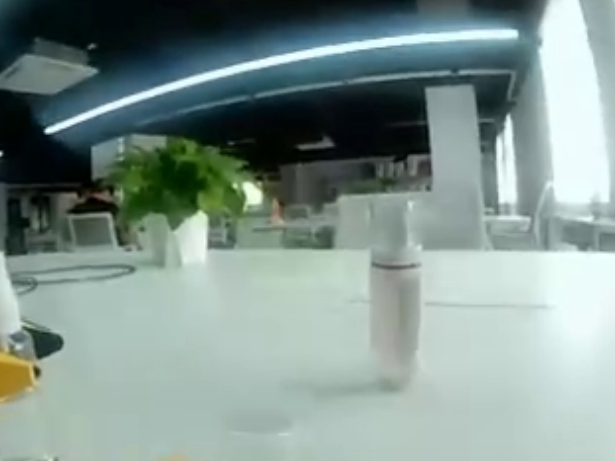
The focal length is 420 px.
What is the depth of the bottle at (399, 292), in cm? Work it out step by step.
Actual span ~ 3.2 cm
Edges: (370, 292), (420, 292)
Apparent span = 420 - 370 = 50 px
Depth = focal length * actual span / apparent span = 420 * 3.2 / 50 = 26.9 cm
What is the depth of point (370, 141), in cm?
515.6
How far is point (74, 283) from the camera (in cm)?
82.1
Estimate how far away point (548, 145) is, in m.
3.323
